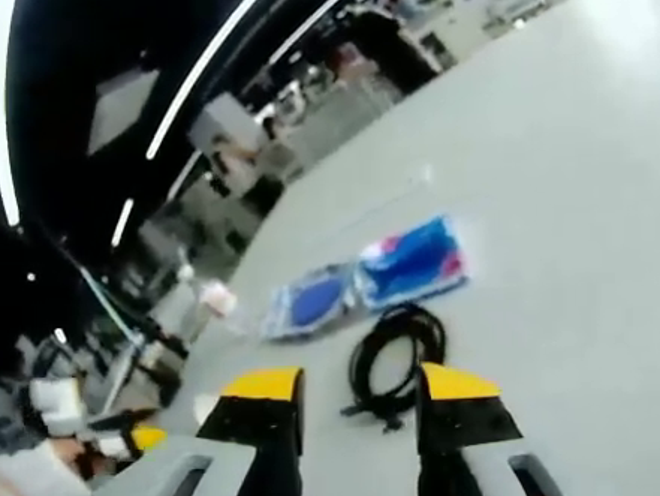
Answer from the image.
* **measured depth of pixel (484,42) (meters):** 2.26
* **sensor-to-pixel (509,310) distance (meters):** 0.23
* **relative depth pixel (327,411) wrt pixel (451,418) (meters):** 0.23
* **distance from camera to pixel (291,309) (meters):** 0.50
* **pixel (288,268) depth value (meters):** 0.67
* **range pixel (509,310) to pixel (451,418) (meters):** 0.19
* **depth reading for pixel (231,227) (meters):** 4.71
